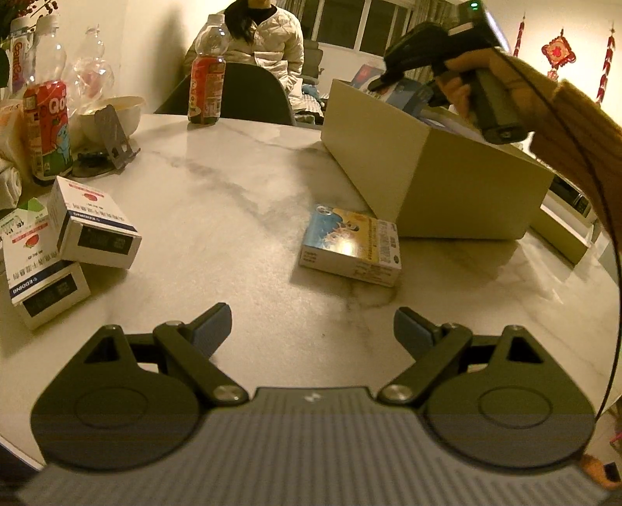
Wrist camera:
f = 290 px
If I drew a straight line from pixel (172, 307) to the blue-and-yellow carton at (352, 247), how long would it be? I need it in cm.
13.5 cm.

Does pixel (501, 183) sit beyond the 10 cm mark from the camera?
Yes.

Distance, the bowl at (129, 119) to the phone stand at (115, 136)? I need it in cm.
6.3 cm.

